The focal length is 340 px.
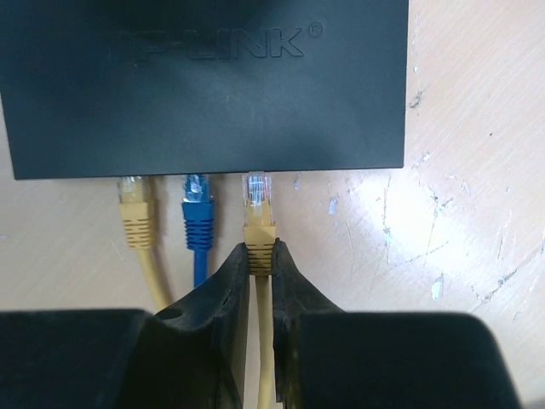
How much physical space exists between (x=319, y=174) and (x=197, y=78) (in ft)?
0.237

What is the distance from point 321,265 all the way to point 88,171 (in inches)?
4.35

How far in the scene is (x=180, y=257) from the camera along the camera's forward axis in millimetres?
164

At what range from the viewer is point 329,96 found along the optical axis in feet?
0.379

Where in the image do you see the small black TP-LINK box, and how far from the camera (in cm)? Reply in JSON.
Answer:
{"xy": [204, 94], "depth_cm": 11.3}

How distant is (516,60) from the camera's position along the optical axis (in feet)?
0.507

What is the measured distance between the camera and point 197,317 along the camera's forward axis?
0.235ft

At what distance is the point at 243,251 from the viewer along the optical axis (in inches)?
5.07

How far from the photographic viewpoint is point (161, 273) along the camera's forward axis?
6.49 inches

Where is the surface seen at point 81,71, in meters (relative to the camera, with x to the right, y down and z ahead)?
(-0.068, -0.048, 0.117)

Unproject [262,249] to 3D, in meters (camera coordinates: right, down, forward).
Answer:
(-0.005, 0.017, 0.136)

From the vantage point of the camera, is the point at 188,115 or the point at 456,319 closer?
the point at 456,319

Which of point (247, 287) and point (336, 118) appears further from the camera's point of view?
point (336, 118)

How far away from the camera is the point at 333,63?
11.4 cm

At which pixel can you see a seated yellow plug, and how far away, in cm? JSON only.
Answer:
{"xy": [134, 213], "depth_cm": 14.8}

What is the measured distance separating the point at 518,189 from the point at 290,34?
13.6 cm

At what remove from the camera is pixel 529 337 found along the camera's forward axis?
0.178 m

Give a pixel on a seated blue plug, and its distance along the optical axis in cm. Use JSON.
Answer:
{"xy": [197, 217], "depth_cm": 14.6}

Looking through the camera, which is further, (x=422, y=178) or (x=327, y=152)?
(x=422, y=178)

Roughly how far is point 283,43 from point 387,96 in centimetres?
4.1
